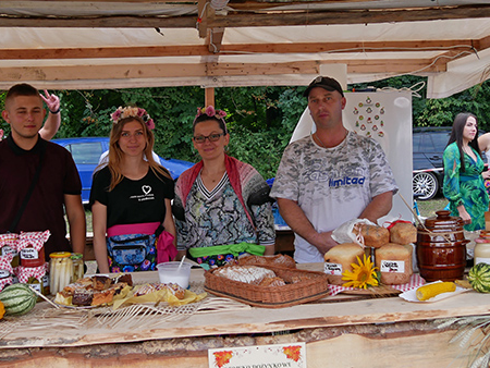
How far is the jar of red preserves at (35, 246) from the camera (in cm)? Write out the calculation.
Edge pixels: (33, 231), (33, 267)
True size ~ 13.2 cm
Size in pixels = 267 - 231 = 36 px
Focal length ~ 690 px
Distance from the camera = focal length * true size / size in pixels = 690 * 13.2 / 36 = 253.0 cm
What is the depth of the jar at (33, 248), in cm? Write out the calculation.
Edge pixels: (33, 231), (33, 267)
True size ~ 13.2 cm
Size in pixels = 267 - 231 = 36 px
Distance from the camera = focal length * true size / size in pixels = 690 * 13.2 / 36 = 253.0 cm
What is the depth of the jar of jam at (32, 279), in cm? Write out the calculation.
Edge pixels: (16, 275), (45, 275)
True size ~ 10.8 cm
Size in pixels = 45 - 16 = 29 px
Distance from the camera = focal length * true size / size in pixels = 690 * 10.8 / 29 = 257.0 cm
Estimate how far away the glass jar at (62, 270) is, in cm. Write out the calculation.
Edge pixels: (54, 252), (54, 295)
True size ~ 16.2 cm
Size in pixels = 295 - 252 = 43 px
Distance from the camera = focal length * true size / size in pixels = 690 * 16.2 / 43 = 260.0 cm
